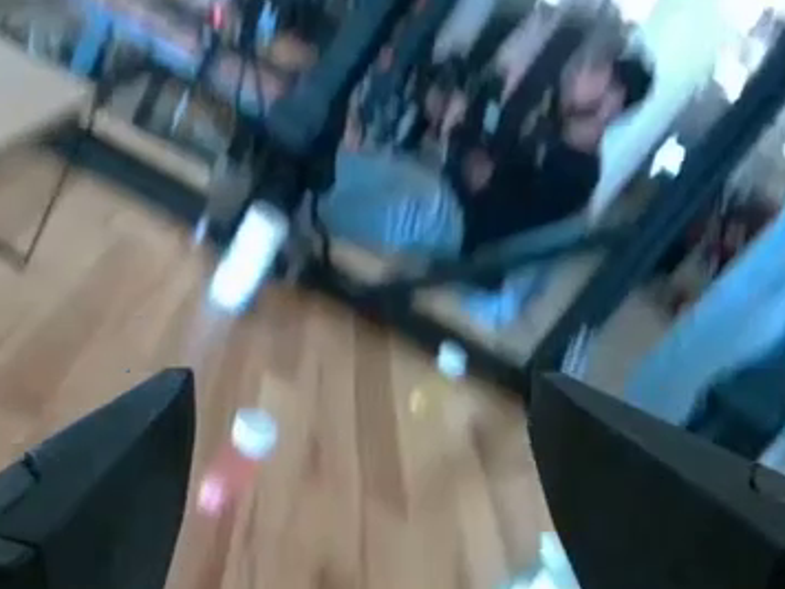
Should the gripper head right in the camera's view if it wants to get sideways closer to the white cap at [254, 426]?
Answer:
No.
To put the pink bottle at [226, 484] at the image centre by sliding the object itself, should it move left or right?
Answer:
Right.
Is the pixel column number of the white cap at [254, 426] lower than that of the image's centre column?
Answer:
Yes.
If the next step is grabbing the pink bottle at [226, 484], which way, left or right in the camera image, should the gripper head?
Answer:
Left.
